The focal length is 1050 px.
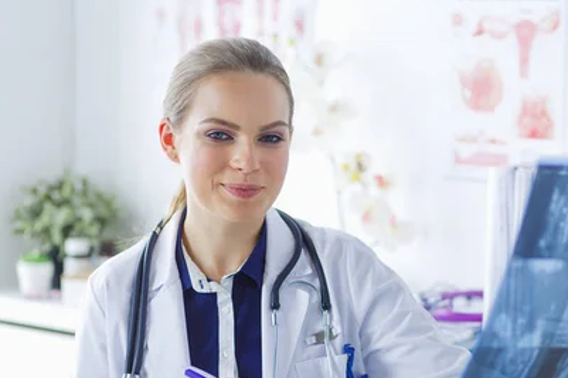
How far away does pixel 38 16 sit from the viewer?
10.1 ft

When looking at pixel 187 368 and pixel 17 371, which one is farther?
pixel 17 371

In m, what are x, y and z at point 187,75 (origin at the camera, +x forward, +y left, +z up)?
(1.49, 0.14, 0.16)

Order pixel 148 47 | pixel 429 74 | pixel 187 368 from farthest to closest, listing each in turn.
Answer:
pixel 148 47
pixel 429 74
pixel 187 368

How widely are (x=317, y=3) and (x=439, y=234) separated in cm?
67

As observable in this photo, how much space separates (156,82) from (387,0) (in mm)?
801

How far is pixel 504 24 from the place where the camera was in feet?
7.47

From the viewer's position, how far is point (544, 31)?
7.29 ft

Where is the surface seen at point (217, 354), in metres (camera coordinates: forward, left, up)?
(1.47, 0.09, -0.23)

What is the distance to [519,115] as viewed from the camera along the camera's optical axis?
2.28m

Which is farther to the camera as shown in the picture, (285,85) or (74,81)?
(74,81)

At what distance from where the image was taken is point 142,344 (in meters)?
1.46

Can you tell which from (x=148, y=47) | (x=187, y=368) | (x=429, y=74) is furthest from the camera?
(x=148, y=47)

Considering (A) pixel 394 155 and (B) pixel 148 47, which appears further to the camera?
(B) pixel 148 47

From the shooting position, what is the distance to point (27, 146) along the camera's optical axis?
306 cm

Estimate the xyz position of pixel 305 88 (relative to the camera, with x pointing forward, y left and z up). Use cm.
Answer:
(249, -5, 24)

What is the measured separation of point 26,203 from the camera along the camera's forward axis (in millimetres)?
2943

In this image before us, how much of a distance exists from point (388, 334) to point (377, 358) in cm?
5

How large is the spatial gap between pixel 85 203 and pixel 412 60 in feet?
3.40

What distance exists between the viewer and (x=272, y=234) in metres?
1.57

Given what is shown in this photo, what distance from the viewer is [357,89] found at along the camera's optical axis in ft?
8.36

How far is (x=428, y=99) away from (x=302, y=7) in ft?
1.46

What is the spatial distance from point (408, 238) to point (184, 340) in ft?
3.47
